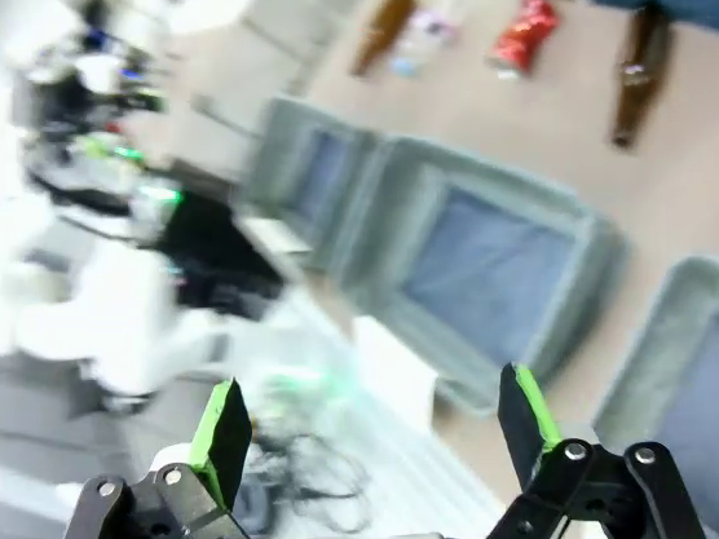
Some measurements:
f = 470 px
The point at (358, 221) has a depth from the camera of 0.538 m.
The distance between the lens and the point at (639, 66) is 0.397 m.
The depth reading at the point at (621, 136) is 0.411 m.
